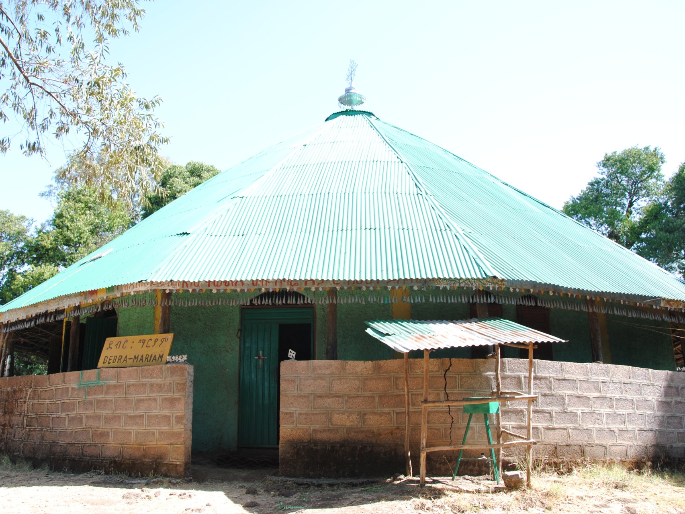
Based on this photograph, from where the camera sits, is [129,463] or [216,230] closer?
[129,463]

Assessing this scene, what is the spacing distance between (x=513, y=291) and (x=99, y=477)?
5924 mm

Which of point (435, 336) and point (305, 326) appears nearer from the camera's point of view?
point (435, 336)

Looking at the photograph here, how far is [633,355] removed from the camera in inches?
413

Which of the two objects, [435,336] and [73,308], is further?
[73,308]

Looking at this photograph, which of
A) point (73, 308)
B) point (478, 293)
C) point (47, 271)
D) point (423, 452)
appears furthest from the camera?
point (47, 271)

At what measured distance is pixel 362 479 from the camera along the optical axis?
6.82 metres

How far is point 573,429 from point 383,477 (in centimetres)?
255

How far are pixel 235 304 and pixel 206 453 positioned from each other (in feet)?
8.43

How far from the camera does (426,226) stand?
8.71 m

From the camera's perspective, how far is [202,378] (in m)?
9.30

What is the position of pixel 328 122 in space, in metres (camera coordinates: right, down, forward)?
(-0.36, -3.31, 14.17)

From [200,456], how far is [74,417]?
1977 mm

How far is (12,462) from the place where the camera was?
28.0 ft

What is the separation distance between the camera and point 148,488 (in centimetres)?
671

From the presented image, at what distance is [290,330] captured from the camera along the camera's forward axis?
956 cm

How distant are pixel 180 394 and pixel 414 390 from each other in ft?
9.56

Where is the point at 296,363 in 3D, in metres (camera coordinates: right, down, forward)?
(-0.58, 1.34, 7.19)

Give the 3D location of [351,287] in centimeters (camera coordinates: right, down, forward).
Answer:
(12, 40, 757)

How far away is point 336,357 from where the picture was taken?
7.57 metres

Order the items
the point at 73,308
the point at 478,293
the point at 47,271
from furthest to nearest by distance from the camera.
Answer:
the point at 47,271 → the point at 73,308 → the point at 478,293

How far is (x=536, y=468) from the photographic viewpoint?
7.04 m

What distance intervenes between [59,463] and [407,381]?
4.97m
